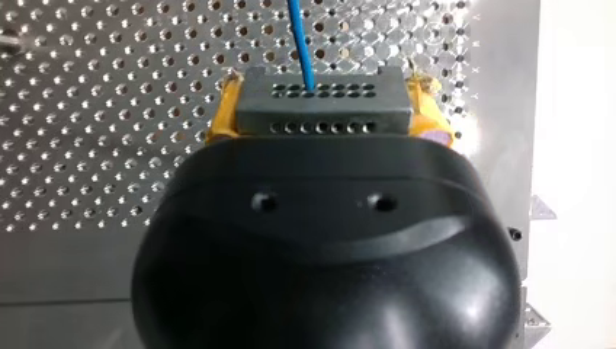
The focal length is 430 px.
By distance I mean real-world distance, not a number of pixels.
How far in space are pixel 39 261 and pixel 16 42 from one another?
18.3 cm

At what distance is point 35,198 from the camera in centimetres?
37.1

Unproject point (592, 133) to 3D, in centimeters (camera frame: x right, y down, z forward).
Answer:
(24.2, -3.9, 37.1)

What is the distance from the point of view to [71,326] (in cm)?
39.1

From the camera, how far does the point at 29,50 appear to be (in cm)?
34.9

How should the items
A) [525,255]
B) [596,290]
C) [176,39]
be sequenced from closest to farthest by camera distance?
1. [176,39]
2. [525,255]
3. [596,290]

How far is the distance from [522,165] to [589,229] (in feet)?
0.331

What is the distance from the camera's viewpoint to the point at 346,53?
349mm

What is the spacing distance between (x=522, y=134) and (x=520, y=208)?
0.062m

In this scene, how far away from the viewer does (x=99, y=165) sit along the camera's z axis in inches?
14.38

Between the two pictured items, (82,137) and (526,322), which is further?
(526,322)

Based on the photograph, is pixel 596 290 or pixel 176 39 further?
pixel 596 290

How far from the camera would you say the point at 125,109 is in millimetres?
357

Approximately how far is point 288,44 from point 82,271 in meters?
0.263

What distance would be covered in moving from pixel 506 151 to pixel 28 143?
0.396 meters

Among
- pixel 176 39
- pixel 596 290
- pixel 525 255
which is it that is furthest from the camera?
pixel 596 290

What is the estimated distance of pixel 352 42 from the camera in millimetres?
346

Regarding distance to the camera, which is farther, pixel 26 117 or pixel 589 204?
pixel 589 204

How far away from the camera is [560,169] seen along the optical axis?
1.249 feet

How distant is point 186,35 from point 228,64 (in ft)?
0.130

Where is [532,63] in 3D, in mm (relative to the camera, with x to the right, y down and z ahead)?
(179, -92, 348)

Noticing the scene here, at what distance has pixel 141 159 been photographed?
14.34 inches

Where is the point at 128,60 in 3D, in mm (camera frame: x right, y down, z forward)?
(-143, -95, 350)
